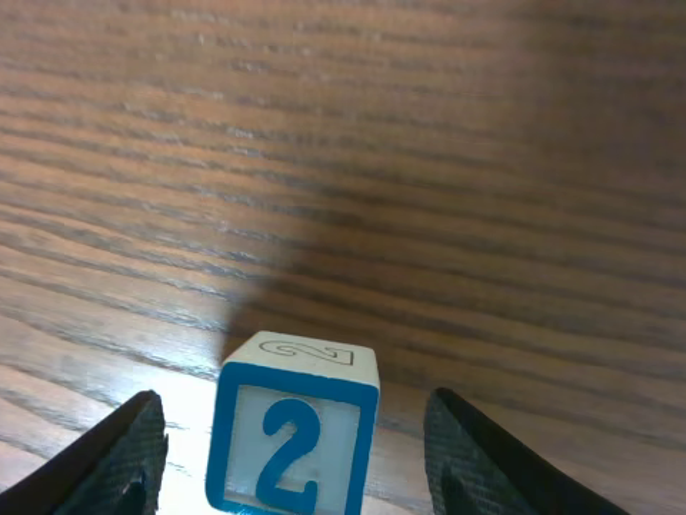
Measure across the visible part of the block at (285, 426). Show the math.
Actual size ~ 2.8 cm
Endpoints: (215, 417), (372, 437)
Apparent size = sqrt((372 - 215)**2 + (437 - 417)**2) = 158 px
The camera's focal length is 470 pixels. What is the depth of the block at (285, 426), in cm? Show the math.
Depth = focal length * actual size / apparent size = 470 * 2.8 / 158 = 8.3 cm
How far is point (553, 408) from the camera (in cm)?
10.5
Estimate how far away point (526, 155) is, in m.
0.105
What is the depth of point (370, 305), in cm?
11.1
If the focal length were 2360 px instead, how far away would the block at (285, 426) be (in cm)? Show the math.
Depth = focal length * actual size / apparent size = 2360 * 2.8 / 158 = 41.8 cm
